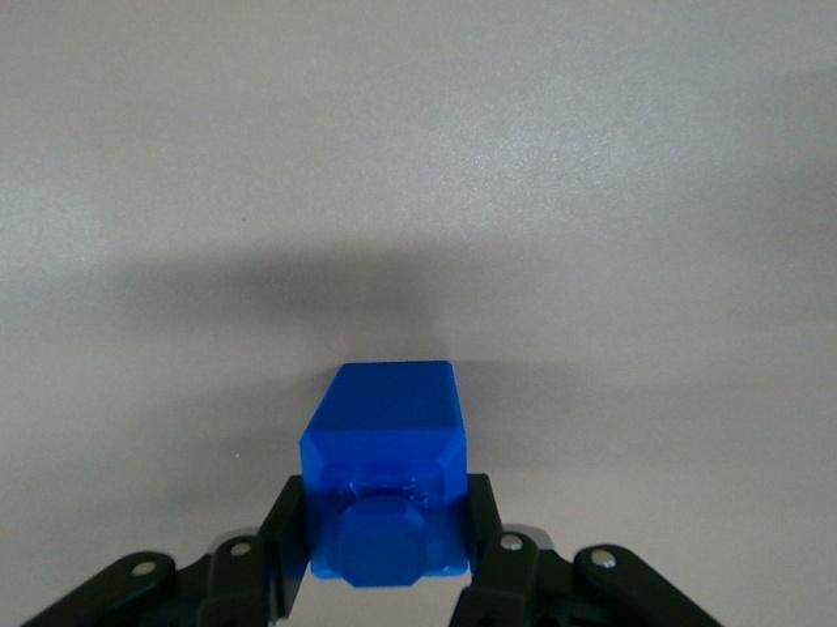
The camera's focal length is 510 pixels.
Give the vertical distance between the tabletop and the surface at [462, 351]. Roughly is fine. Relative to the tabletop, the height of the surface at [462, 351] is 0 cm.
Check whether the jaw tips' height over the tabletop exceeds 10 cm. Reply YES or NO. NO
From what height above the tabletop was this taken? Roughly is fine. The camera is 20 cm above the tabletop.
